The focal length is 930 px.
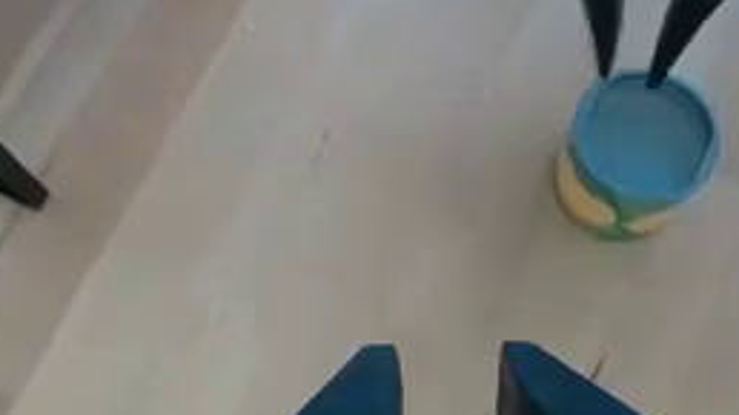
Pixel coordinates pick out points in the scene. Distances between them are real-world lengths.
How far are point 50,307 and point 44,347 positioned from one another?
2.0 cm

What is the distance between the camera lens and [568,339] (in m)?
0.435

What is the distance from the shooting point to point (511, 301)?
442 millimetres

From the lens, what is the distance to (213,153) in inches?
18.48

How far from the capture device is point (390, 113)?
0.475 meters

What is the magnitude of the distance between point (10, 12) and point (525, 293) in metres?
0.310

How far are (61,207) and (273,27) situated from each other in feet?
0.473

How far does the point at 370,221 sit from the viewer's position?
0.456m

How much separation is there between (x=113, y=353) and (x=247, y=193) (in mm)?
101

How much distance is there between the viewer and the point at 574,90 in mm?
478

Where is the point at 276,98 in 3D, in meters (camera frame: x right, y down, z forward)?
(-0.048, -0.056, 0.479)

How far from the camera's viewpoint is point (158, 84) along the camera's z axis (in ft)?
1.583

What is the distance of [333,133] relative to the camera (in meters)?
0.472

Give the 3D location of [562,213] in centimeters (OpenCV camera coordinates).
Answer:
(9.4, 0.3, 45.6)

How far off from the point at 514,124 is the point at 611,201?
0.080 m

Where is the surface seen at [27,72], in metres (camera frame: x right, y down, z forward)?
(-0.180, -0.071, 0.485)

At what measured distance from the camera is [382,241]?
452 millimetres
